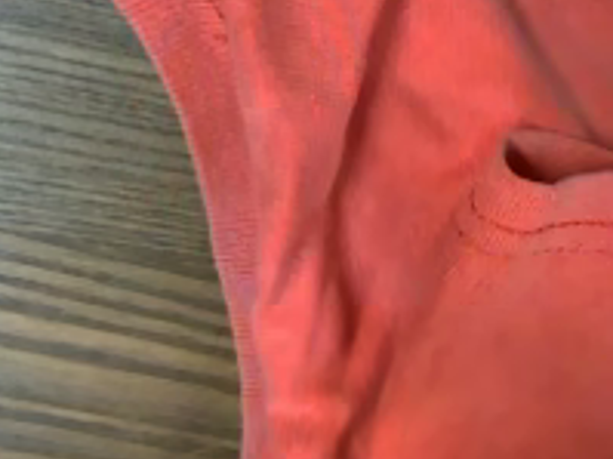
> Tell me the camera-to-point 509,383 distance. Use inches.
7.2
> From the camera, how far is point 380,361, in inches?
7.4
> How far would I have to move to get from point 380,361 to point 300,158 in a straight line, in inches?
1.6
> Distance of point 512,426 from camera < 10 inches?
yes
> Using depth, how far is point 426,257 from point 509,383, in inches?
1.1
